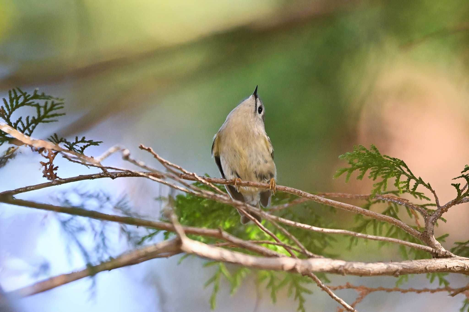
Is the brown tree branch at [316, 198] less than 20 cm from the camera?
No

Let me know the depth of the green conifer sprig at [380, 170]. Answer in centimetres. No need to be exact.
Around 32 cm

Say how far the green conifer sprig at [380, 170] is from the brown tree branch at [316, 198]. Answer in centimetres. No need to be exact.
Around 5 cm

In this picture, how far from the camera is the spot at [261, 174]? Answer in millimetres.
Around 462 mm

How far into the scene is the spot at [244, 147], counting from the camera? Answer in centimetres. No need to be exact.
Around 45 cm

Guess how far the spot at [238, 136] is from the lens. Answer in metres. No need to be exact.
Around 0.45 m

